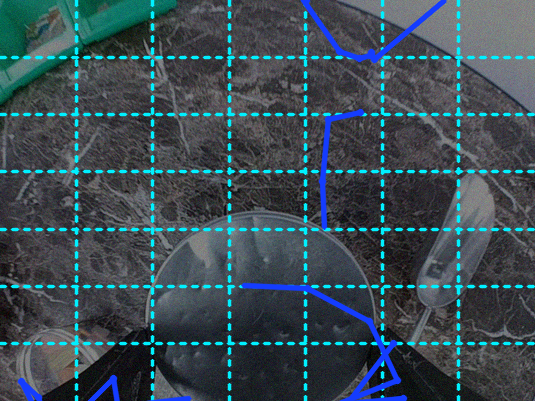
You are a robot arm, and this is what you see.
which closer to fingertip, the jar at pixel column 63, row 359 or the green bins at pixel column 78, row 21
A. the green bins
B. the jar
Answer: B
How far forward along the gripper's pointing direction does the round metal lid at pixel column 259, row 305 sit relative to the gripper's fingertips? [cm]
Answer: 0.6 centimeters.
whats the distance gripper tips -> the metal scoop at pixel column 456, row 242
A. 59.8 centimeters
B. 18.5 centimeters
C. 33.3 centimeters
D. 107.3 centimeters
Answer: B
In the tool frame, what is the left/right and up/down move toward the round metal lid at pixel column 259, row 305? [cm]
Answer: 0.0 centimeters to the left, 1.6 centimeters up.
